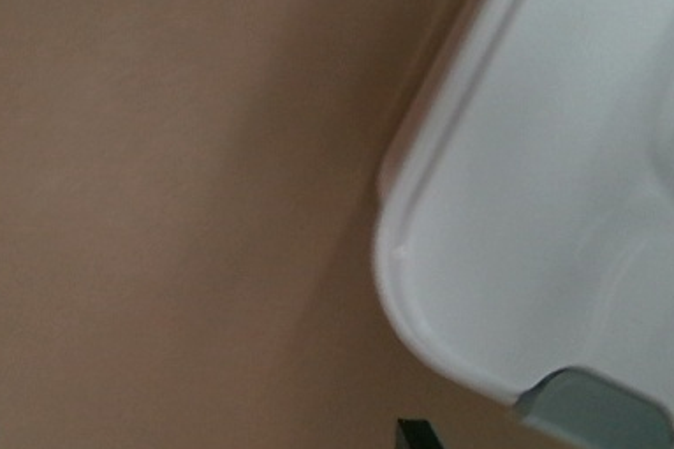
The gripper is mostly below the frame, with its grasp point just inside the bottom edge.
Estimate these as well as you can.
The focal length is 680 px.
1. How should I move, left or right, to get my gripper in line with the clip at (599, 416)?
right
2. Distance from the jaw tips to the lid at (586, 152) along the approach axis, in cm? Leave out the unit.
9.9
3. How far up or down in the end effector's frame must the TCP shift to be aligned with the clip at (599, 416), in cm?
4.4 down
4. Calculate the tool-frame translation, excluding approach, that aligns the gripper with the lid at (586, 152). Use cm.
14.2 right; 6.3 up
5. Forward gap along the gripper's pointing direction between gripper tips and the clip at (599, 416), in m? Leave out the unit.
0.106
